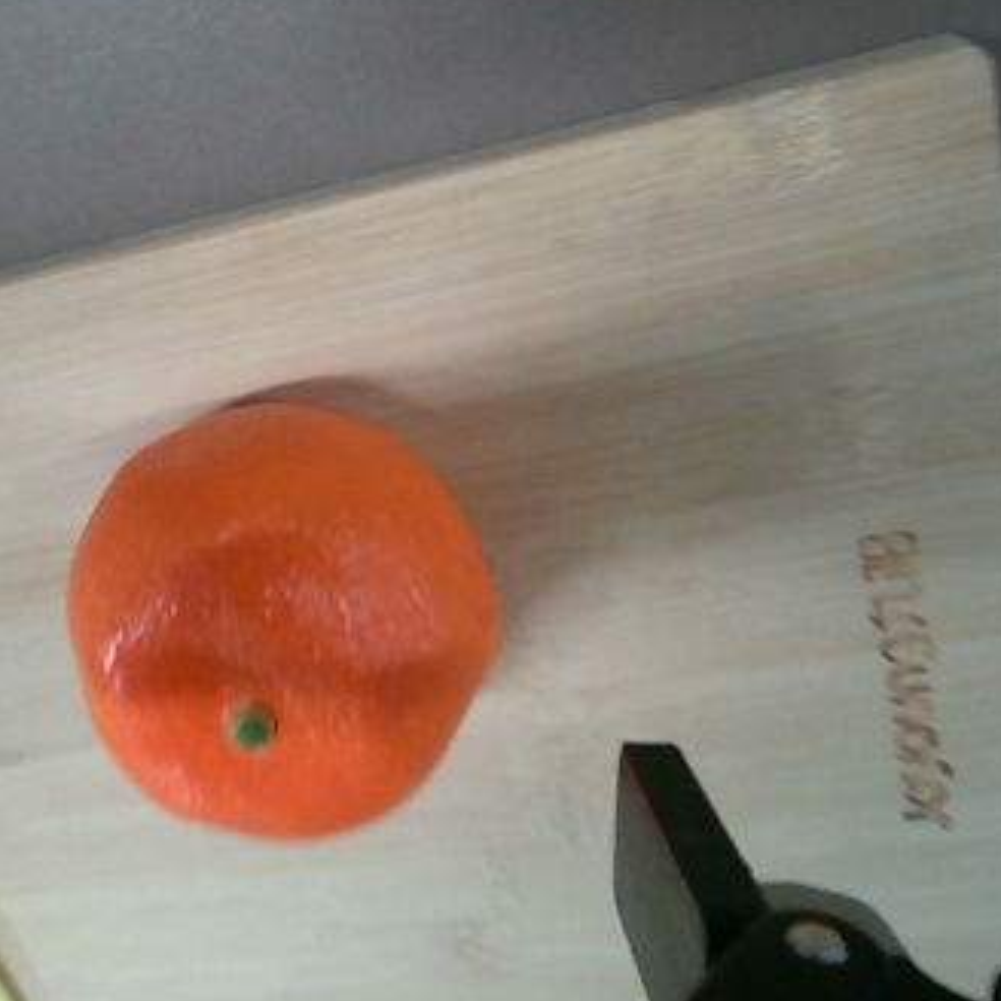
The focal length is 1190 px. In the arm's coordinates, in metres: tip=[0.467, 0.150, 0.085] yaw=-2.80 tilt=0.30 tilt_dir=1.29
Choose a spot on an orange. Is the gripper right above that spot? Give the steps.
Orange: pixel (285, 605)
Where the gripper would land: (306, 707)
Offset right in the image ≈ -0.003 m
Offset up in the image ≈ 0.016 m
Image right, in the arm's axes = (cos(yaw), sin(yaw)) = (cos(-2.80), sin(-2.80)) = (-0.942, -0.335)
Image up, in the arm's axes = (-sin(yaw), cos(yaw)) = (0.335, -0.942)
Move = offset right * image right + offset up * image up = -0.003 * (-0.942, -0.335) + 0.016 * (0.335, -0.942) = (0.008, -0.014) m
Goal = tip + move = (0.467, 0.150) + (0.008, -0.014) = (0.475, 0.136) m
Length of the move = sqrt(0.008^2 + (-0.014)^2) = 0.016 m
Lined up (within 0.02 m)? 0.016 < 0.02, so yes
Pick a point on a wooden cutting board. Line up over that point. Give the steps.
Wooden cutting board: pixel (706, 361)
Where the gripper would land: (306, 707)
Offset right in the image ≈ 0.063 m
Offset up in the image ≈ 0.041 m
Image right, in the arm's axes = (cos(yaw), sin(yaw)) = (cos(-2.80), sin(-2.80)) = (-0.942, -0.335)
Image up, in the arm's axes = (-sin(yaw), cos(yaw)) = (0.335, -0.942)
Move = offset right * image right + offset up * image up = 0.063 * (-0.942, -0.335) + 0.041 * (0.335, -0.942) = (-0.046, -0.060) m
Goal = tip + move = (0.467, 0.150) + (-0.046, -0.060) = (0.421, 0.090) m
Length of the move = sqrt((-0.046)^2 + (-0.060)^2) = 0.076 m
Lined up before the move (within 0.02 m)? 0.076 >= 0.02, so no
